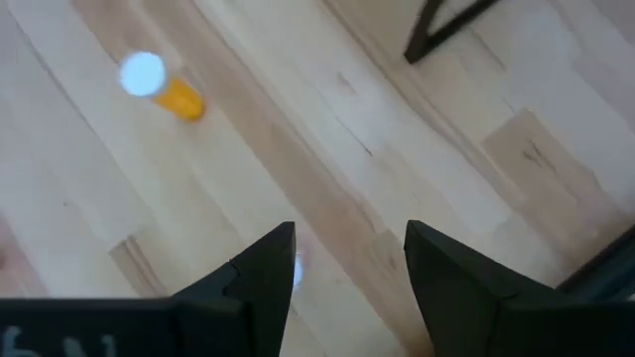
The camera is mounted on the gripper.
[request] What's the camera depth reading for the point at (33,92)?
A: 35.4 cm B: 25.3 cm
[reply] B: 25.3 cm
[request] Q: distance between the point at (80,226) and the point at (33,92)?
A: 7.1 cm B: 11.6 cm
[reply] B: 11.6 cm
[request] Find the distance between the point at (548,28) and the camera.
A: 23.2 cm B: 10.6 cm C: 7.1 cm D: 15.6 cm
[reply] A: 23.2 cm
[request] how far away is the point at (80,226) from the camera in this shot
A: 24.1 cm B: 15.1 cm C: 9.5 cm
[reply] A: 24.1 cm
